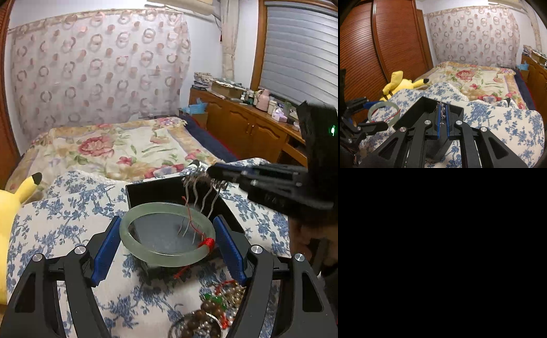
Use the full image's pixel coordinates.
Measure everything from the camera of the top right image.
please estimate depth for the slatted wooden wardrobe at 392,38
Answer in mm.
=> 662 mm
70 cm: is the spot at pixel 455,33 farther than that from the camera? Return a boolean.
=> True
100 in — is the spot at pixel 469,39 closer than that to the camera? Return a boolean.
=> True
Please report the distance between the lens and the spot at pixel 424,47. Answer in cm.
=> 121.8 cm
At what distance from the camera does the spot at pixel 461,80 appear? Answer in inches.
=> 36.1 in
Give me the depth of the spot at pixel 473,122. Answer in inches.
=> 7.5 in
